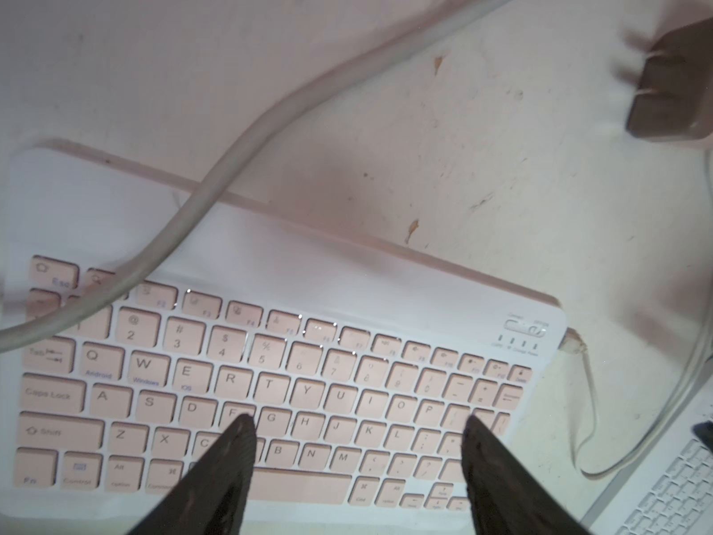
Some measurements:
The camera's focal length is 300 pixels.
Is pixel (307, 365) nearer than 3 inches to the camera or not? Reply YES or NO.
NO

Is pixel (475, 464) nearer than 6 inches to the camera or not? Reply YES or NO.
YES

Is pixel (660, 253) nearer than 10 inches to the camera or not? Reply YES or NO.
YES

